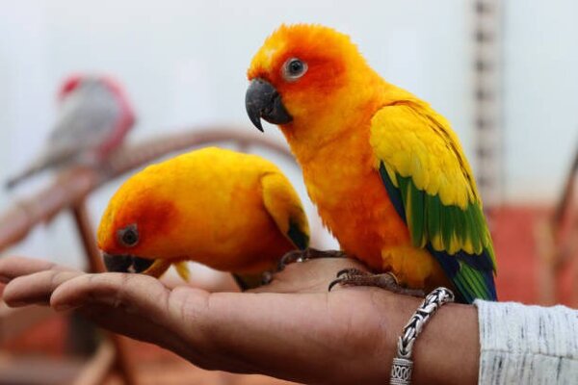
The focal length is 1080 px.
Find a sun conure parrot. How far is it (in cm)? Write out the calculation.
Pixel: (375, 163)
Endpoints: (271, 36), (494, 299)
Apparent size = √((494 − 271)² + (299 − 36)²) = 345 px
Actual size ≈ 18.5 cm
Depth = focal length × actual size / apparent size = 1080 × 18.5 / 345 = 57.9 cm
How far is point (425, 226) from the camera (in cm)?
57.5
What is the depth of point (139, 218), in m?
0.589
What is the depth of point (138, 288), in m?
0.520
